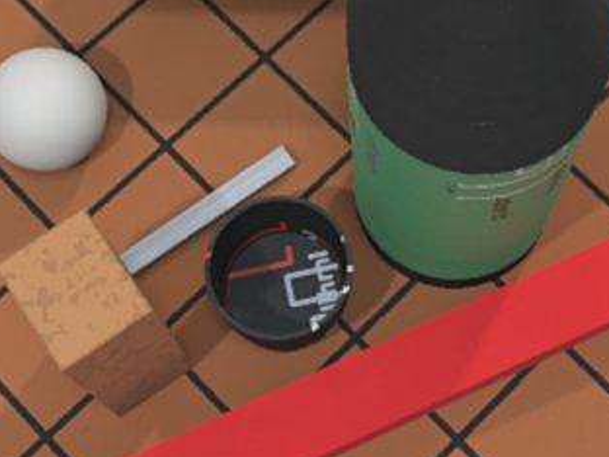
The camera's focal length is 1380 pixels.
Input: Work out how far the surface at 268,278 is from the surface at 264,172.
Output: ~3.8 cm
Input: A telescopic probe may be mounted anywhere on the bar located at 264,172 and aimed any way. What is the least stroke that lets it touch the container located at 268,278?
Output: ~1.3 cm
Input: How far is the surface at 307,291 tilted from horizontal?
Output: ~0 degrees
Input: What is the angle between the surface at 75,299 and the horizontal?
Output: ~0 degrees
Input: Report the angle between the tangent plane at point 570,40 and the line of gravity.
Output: ~27 degrees
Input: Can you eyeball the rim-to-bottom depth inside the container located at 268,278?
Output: ~3.3 cm
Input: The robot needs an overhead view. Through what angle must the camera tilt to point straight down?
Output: ~16 degrees
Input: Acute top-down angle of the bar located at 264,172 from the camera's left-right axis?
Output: ~35 degrees
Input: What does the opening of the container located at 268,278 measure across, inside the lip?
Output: ~4.5 cm
